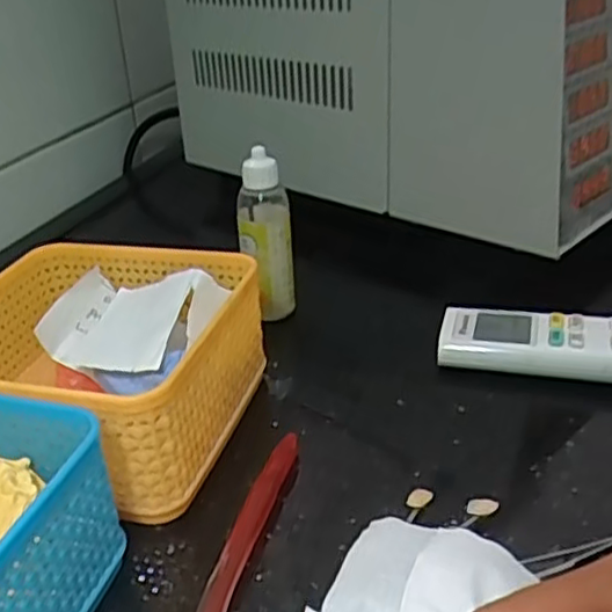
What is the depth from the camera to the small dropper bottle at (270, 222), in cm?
47.3
